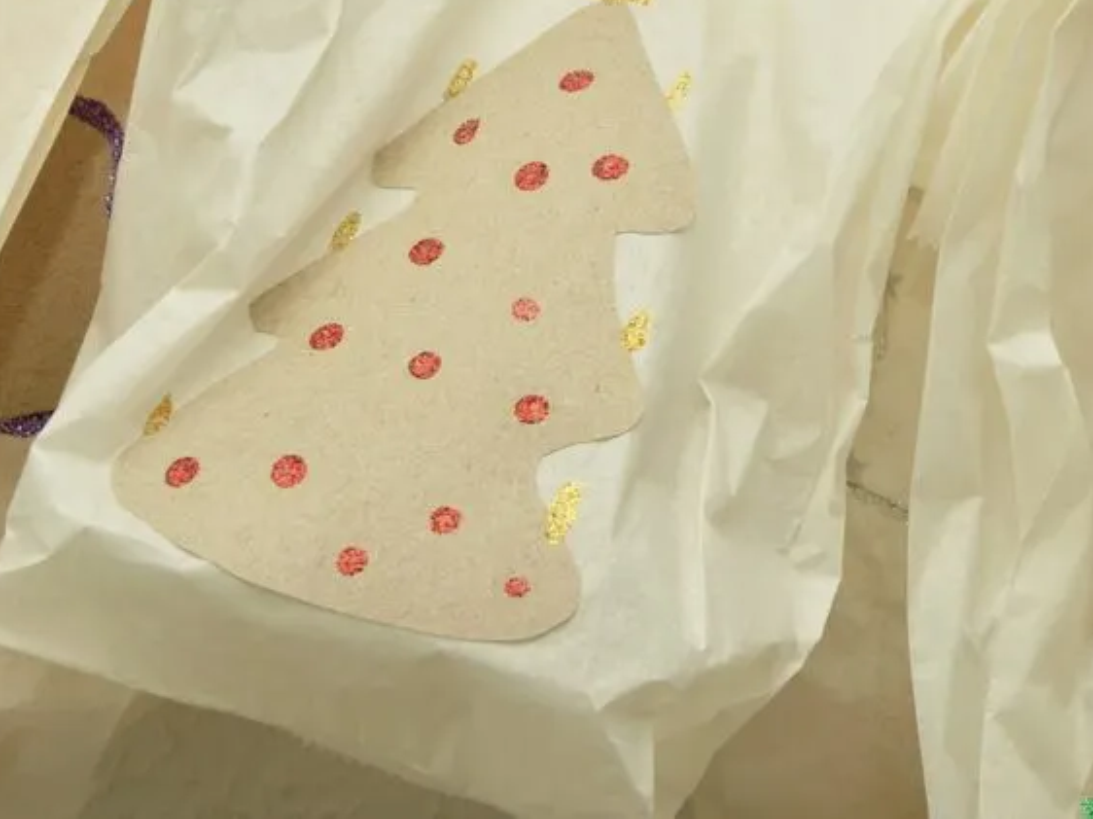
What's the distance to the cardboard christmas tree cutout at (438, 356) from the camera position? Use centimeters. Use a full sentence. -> Seen from the camera, the cardboard christmas tree cutout at (438, 356) lies at a depth of 33.1 cm.
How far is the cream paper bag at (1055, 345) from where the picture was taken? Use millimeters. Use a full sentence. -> The cream paper bag at (1055, 345) has a depth from the camera of 333 mm.
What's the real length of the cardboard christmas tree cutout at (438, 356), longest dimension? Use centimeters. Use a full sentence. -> Taking its longest dimension, the cardboard christmas tree cutout at (438, 356) measures about 8.5 cm.
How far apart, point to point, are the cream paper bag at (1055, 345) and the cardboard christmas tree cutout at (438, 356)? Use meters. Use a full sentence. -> The vector from the cream paper bag at (1055, 345) to the cardboard christmas tree cutout at (438, 356) has a length of 0.081 m.
